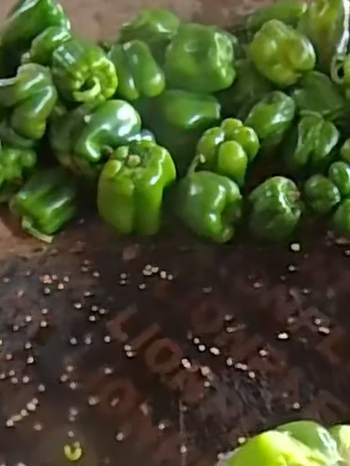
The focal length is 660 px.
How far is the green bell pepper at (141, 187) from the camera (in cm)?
72.0
